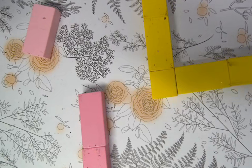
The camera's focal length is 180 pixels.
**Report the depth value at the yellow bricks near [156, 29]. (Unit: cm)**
Maybe 21.4 cm.

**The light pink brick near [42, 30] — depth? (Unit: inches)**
Depth: 8.9 in.

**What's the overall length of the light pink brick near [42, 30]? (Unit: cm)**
Around 6.2 cm, longest side.

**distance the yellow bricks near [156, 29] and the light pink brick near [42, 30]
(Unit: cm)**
Close to 14.5 cm.

